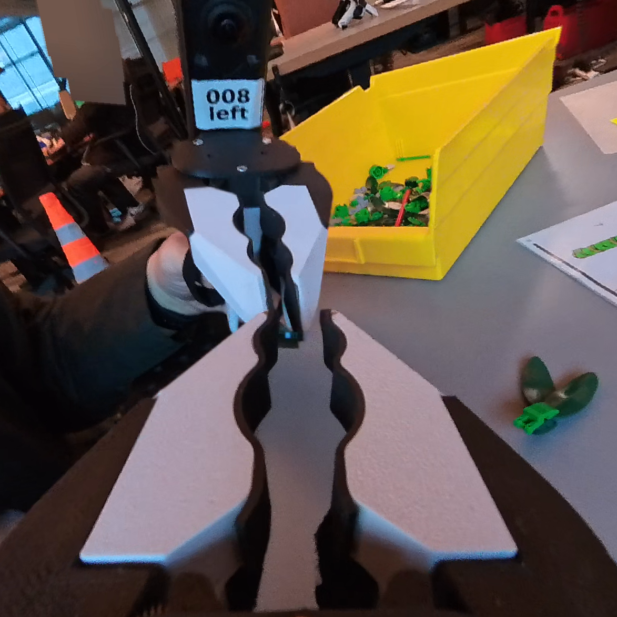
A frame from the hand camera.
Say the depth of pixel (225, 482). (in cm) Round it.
7 centimetres
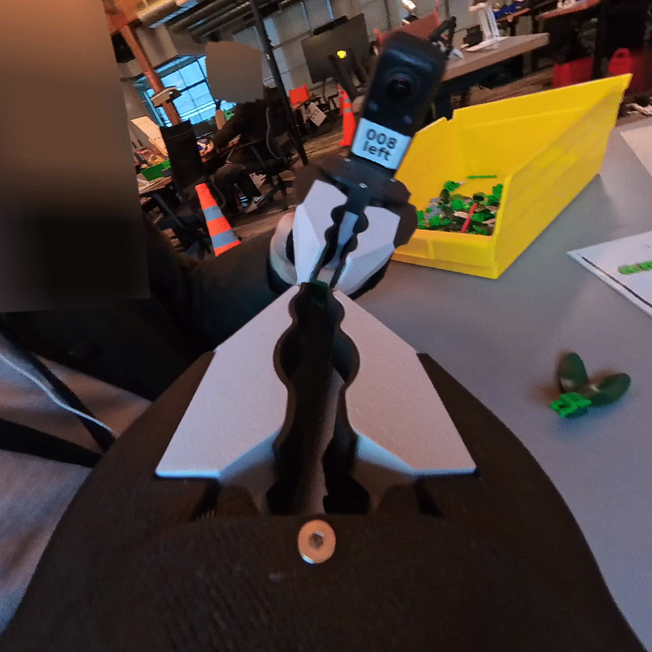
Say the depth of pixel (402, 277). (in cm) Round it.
37 centimetres
